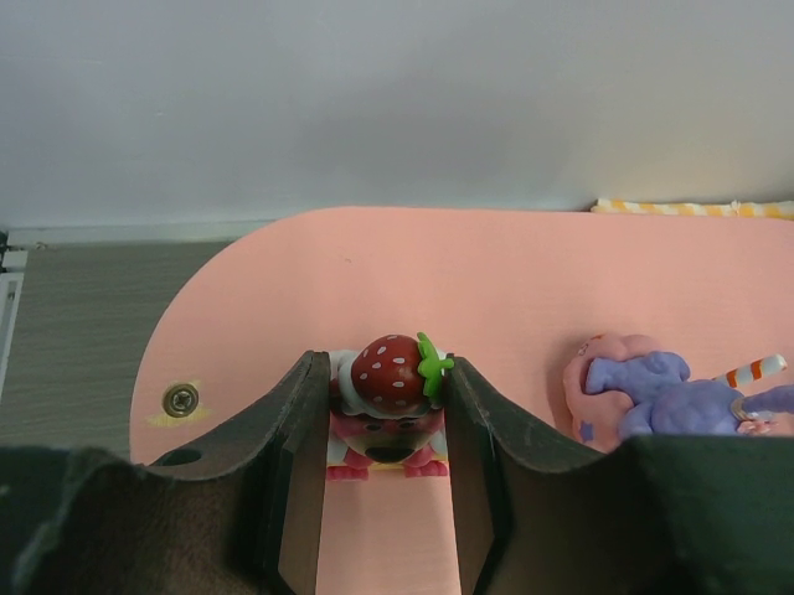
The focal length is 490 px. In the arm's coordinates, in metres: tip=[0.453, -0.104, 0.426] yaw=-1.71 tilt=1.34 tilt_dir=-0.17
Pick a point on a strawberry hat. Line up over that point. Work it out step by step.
Strawberry hat: at (391, 378)
Spot straight below the gripper: (387, 359)
Gap right in the image ≈ -0.001 m
Gap up in the image ≈ -0.011 m
Image right, in the arm's axes = (cos(yaw), sin(yaw)) = (cos(-1.71), sin(-1.71)) = (-0.139, -0.990)
Image up, in the arm's axes = (-sin(yaw), cos(yaw)) = (0.990, -0.139)
Move = gap right · image right + gap up · image up = -0.001 · (-0.139, -0.990) + (-0.011) · (0.990, -0.139) = (-0.011, 0.003) m
New position = tip + move = (0.453, -0.104) + (-0.011, 0.003) = (0.442, -0.101) m
Length of the move = √((-0.011)² + 0.003²) = 0.011 m
Lined up before moving (within 0.02 m)? 0.011 < 0.02, so yes
